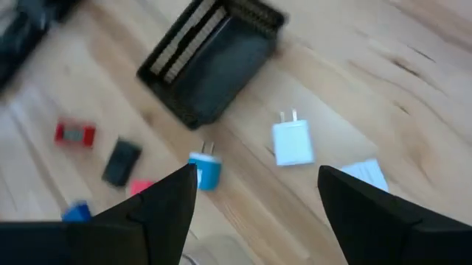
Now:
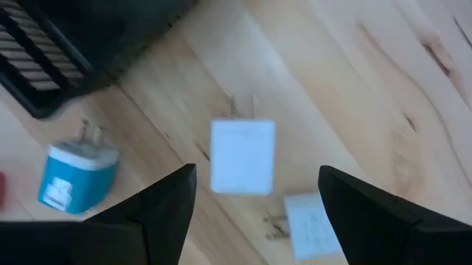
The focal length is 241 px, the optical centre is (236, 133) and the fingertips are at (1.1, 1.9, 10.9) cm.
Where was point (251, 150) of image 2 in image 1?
[295, 135]
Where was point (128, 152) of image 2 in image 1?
[227, 158]
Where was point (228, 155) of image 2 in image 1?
[283, 141]
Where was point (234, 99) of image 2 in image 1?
[281, 114]
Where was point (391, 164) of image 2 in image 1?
[398, 138]
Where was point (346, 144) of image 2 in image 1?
[360, 130]
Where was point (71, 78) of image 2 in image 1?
[201, 116]
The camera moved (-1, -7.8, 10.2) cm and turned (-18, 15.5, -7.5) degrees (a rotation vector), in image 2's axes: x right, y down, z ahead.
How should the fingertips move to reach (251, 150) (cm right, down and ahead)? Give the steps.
In image 1: (295, 135)
Lens distortion: small
With the camera's turn undone = (295, 135) rotated by (18, -15.5, 7.5) degrees = (234, 61)
Disparity in y = 61 - 150 = -89 px
Pixels from centre = 61 - 133 = -72 px
Depth = (focal length × move down - pixels from centre × move ahead) / disparity = (241 × (-7.8) - (-72) × 10.2) / (-89) = (-1879.8 - (-734.4)) / (-89) = -1145.4 / (-89) = 12.9 cm
Right of the camera = (x - centre x) × depth / focal length = (251 - 236) × 12.9 / 241 = 0.8 cm
Down from the camera = (y - centre y) × depth / focal length = (150 - 133) × 12.9 / 241 = 0.9 cm
From the fingertips = (right, down, depth) - fingertips = (0.8, 0.9, 12.9) - (1.1, 1.9, 10.9) = (-0.3, -1.0, 2.0) cm
Between the fingers? no
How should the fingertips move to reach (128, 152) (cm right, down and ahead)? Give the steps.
In image 1: (227, 158)
Lens distortion: small
With the camera's turn undone = (227, 158) rotated by (18, -15.5, 7.5) degrees = (160, 74)
Disparity in y = 74 - 152 = -78 px
Pixels from centre = 74 - 133 = -59 px
Depth = (focal length × move down - pixels from centre × move ahead) / disparity = (241 × (-7.8) - (-59) × 10.2) / (-78) = (-1879.8 - (-601.8)) / (-78) = -1278 / (-78) = 16.4 cm
Right of the camera = (x - centre x) × depth / focal length = (128 - 236) × 16.4 / 241 = -7.3 cm
Down from the camera = (y - centre y) × depth / focal length = (152 - 133) × 16.4 / 241 = 1.3 cm
From the fingertips = (right, down, depth) - fingertips = (-7.3, 1.3, 16.4) - (1.1, 1.9, 10.9) = (-8.4, -0.6, 5.5) cm
Between the fingers? no
